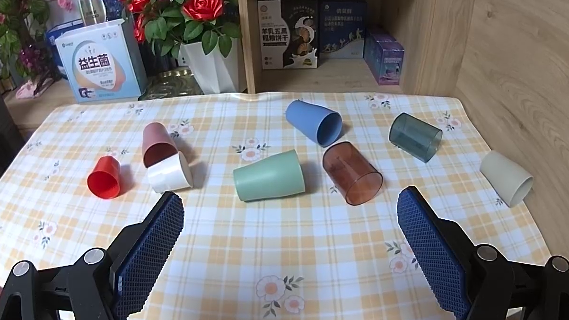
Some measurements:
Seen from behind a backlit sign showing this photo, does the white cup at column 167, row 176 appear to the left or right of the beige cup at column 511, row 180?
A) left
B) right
B)
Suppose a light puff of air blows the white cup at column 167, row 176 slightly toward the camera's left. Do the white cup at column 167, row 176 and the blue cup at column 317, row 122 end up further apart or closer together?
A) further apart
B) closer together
A)
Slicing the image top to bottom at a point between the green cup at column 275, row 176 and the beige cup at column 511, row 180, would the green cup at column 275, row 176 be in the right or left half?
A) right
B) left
B)
